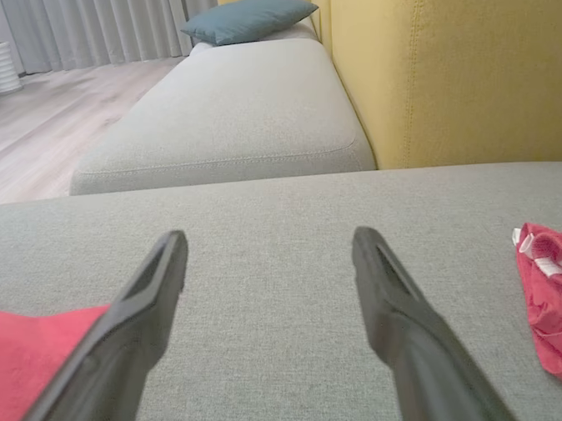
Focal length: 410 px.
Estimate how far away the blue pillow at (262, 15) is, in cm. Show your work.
Real size ≈ 53.4 cm
Edge pixels: (191, 36), (308, 2)
Size in pixels = sqrt((308 - 191)^2 + (36 - 2)^2) = 122 px
Distance = focal length * real size / size in pixels = 410 * 53.4 / 122 = 179.5 cm
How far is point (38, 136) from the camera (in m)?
2.106
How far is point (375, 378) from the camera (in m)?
0.258
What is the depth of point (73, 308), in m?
0.341
